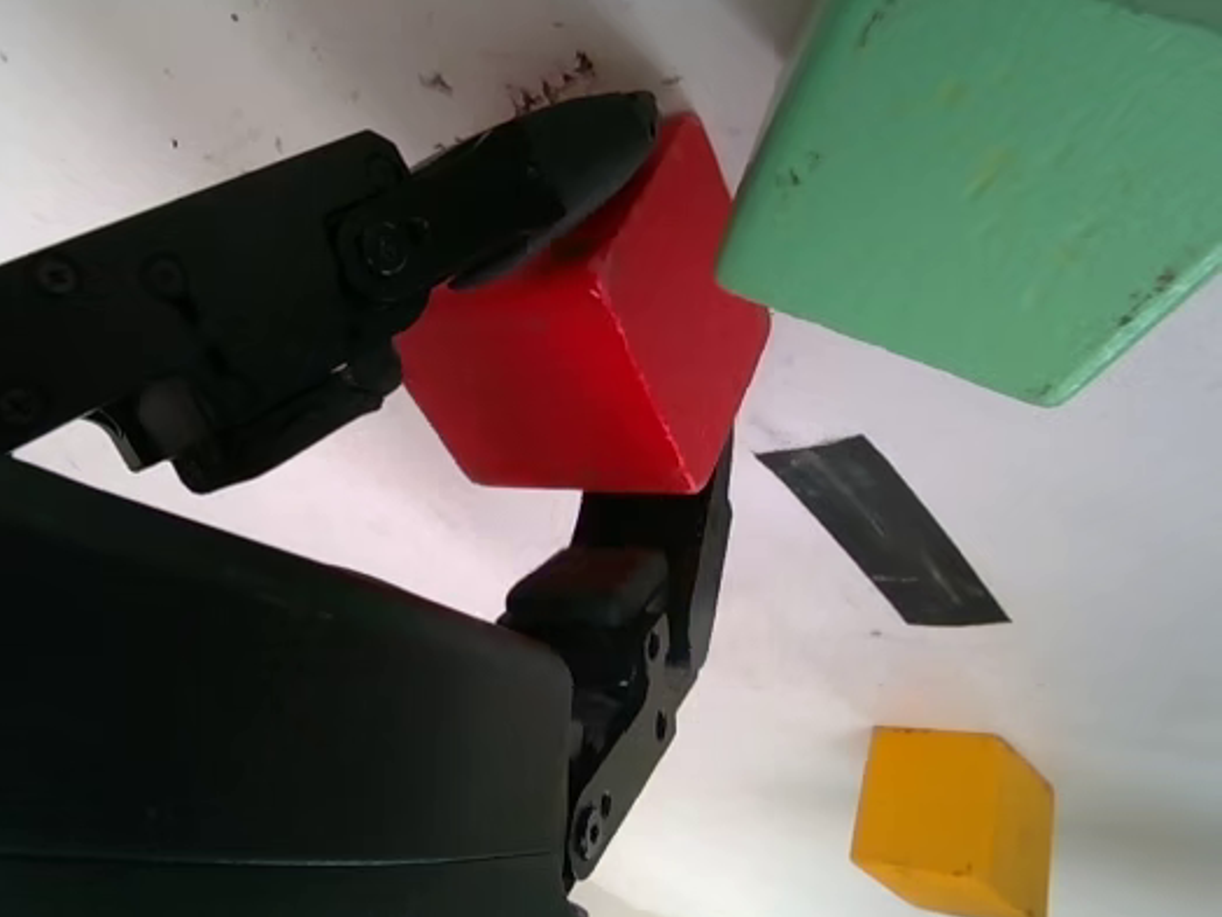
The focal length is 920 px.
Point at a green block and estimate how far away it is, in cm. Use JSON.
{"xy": [980, 192], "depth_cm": 8.9}
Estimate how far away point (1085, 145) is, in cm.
8.2
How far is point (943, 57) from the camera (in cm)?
8.0
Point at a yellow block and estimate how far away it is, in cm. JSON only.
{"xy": [954, 822], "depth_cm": 29.3}
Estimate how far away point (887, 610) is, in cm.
26.0
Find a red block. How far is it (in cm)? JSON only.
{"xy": [593, 372], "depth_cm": 12.8}
